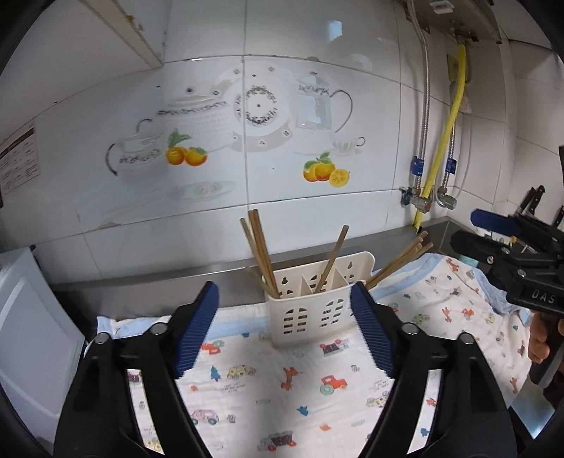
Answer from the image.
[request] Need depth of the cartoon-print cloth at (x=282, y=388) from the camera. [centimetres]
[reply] Roughly 27.9 cm.
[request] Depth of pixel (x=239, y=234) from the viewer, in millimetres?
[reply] About 386 mm from the camera.
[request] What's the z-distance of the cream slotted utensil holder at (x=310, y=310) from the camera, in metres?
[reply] Estimated at 0.307 m.
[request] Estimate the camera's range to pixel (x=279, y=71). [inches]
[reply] About 11.0 in from the camera.
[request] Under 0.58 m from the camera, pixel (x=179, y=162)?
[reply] yes
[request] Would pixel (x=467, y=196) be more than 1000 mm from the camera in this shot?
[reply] no
